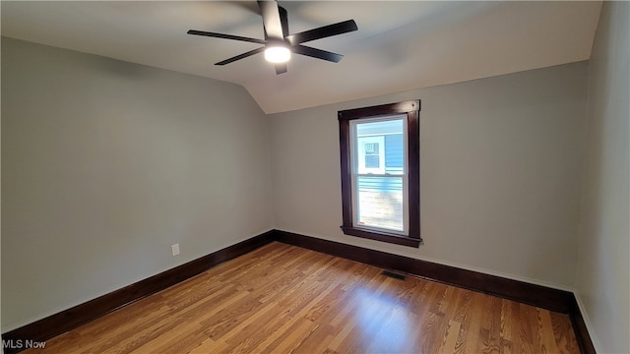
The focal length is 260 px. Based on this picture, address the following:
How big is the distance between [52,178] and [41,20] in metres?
1.15

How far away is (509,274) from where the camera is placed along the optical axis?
2344 mm

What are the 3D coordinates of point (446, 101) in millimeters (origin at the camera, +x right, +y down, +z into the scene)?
(1257, -720, 2523)

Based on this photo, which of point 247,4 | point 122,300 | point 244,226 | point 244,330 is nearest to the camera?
point 247,4

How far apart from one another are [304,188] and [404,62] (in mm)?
2023

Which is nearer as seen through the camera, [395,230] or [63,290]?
[63,290]

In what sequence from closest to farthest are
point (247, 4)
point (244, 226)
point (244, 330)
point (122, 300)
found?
1. point (247, 4)
2. point (244, 330)
3. point (122, 300)
4. point (244, 226)

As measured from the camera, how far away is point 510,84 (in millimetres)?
2213

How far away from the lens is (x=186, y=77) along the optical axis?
9.65 ft

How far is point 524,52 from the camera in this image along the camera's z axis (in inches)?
79.0

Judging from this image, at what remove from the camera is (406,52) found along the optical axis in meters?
2.30

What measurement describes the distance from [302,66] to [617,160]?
244cm

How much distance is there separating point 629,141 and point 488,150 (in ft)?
4.06

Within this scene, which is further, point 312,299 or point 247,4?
point 312,299

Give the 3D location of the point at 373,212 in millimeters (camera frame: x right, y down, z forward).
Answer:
(723, 443, 3256)

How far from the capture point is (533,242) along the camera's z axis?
2229mm

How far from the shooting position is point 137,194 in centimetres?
259

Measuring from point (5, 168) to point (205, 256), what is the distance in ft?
6.12

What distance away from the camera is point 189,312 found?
7.77 ft

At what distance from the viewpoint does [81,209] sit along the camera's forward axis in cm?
225

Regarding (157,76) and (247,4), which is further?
(157,76)

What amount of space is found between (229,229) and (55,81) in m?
2.21

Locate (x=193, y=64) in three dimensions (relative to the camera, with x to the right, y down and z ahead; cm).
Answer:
(-123, -114, 267)
